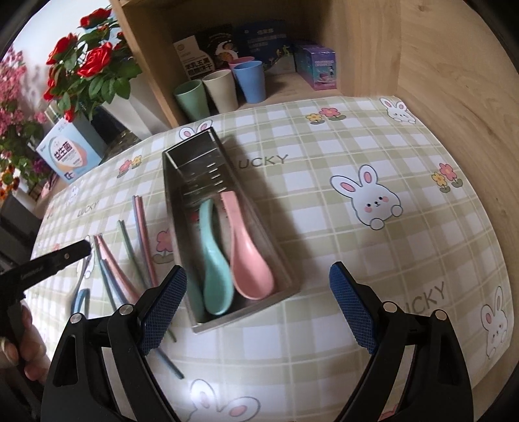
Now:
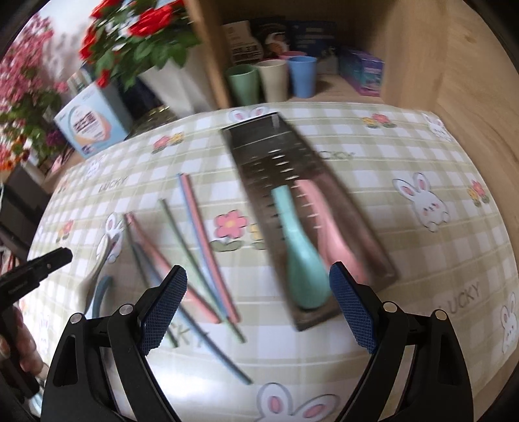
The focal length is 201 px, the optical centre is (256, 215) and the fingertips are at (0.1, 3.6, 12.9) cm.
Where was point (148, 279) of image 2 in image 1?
[111, 290]
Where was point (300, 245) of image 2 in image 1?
[213, 255]
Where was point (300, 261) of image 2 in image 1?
[212, 271]
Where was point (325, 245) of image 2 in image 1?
[237, 255]
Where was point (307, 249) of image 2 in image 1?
[218, 259]
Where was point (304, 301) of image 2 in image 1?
[214, 307]
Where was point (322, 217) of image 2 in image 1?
[234, 228]
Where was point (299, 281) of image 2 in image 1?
[210, 288]
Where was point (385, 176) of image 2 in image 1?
[322, 175]
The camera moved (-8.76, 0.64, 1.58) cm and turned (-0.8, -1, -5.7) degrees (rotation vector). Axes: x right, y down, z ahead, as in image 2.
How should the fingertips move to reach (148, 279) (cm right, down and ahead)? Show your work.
In image 1: (111, 290)
Lens distortion: too large to triangulate
Estimated depth ≈ 21.6 cm
Right of the camera ≈ -13.5 cm
Down from the camera ≈ 8.0 cm
Offset = (right, down, depth) - fingertips = (-13.5, 8.0, 21.6) - (0.1, 3.6, 12.9) = (-13.6, 4.4, 8.7) cm
Would closing now pinch that exact spot? no
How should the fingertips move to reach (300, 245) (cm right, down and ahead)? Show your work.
In image 1: (213, 255)
Lens distortion: small
With the camera's turn undone = (213, 255) rotated by (0.8, 1, 5.7) degrees = (213, 248)
Disparity in x = 213 - 300 = -87 px
Pixels from centre = 213 - 256 = -43 px
Depth = (focal length · move right - pixels from centre · move ahead) / disparity = (201 · (-8.76) - (-43) · 1.58) / (-87) = (-1760.76 - (-67.94)) / (-87) = -1692.82 / (-87) = 19.5 cm
Right of the camera ≈ 4.4 cm
Down from the camera ≈ 2.9 cm
Offset = (right, down, depth) - fingertips = (4.4, 2.9, 19.5) - (0.1, 3.6, 12.9) = (4.3, -0.7, 6.6) cm
Would closing now pinch that exact spot? no
